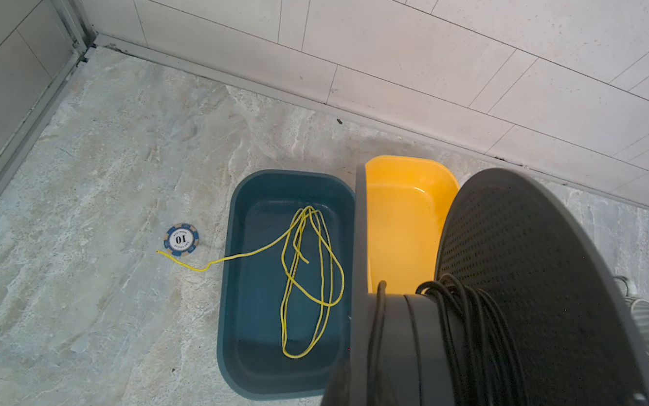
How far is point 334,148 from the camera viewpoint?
0.54m

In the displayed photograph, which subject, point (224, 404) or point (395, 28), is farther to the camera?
point (395, 28)

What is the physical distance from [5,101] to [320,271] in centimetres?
47.2

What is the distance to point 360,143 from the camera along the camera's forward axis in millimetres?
556

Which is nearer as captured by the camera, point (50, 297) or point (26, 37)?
point (50, 297)

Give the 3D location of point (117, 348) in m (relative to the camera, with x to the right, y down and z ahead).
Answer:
(-0.226, 0.149, 0.384)

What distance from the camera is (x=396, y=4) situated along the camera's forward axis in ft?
1.38

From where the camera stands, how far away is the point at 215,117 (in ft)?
1.70

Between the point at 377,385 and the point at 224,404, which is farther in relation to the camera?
the point at 224,404

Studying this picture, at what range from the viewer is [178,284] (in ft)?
1.38

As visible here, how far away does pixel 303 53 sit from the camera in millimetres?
517

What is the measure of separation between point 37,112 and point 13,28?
101 millimetres

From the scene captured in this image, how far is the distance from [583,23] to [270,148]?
1.512ft

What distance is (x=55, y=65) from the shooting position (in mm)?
527

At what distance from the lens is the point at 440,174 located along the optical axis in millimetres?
497

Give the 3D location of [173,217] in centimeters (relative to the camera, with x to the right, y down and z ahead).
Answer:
(-19.6, 1.8, 44.9)

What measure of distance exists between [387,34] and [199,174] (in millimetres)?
327

